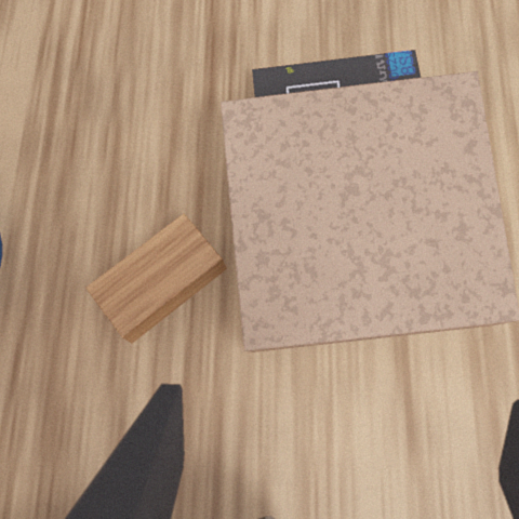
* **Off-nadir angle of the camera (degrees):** 20 deg
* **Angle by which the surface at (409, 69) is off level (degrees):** 0 deg
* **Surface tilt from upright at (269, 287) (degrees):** 81 deg
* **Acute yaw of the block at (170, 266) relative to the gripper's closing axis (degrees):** 42 deg
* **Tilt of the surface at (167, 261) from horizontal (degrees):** 0 deg
